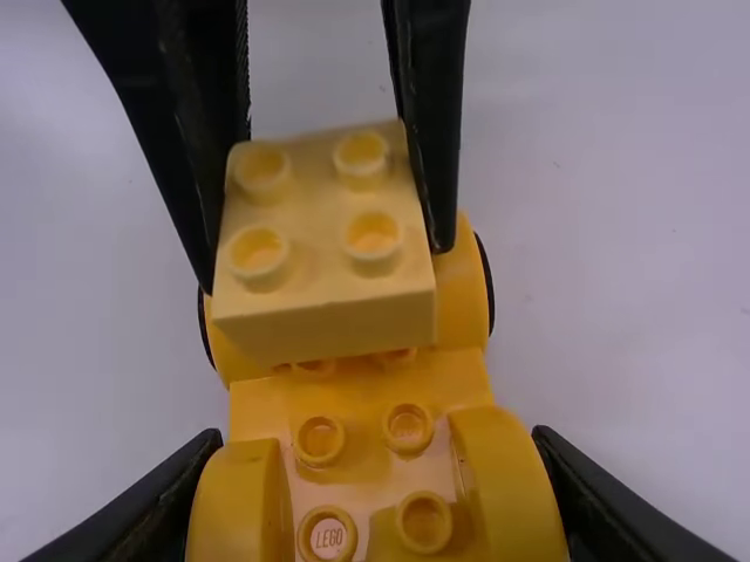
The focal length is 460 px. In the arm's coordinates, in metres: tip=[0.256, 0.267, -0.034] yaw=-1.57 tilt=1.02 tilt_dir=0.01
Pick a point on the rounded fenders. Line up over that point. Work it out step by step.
Rounded fenders: pixel (511, 487)
Spot straight below the gripper: (379, 454)
Offset right in the picture ≈ 0.020 m
Offset up in the picture ≈ -0.010 m
Picture right, in the arm's axes = (cos(yaw), sin(yaw)) = (cos(-1.57), sin(-1.57)) = (0.001, -1.000)
Picture up, in the arm's axes = (-sin(yaw), cos(yaw)) = (1.000, 0.001)
Move = offset right × picture right + offset up × picture up = 0.020 × (0.001, -1.000) + (-0.010) × (1.000, 0.001) = (-0.010, -0.020) m
Goal = tip + move = (0.256, 0.267) + (-0.010, -0.020) = (0.246, 0.247) m
Length of the move = √((-0.010)² + (-0.020)²) = 0.022 m
Lined up before moving (within 0.02 m)? 0.022 ≥ 0.02, so no
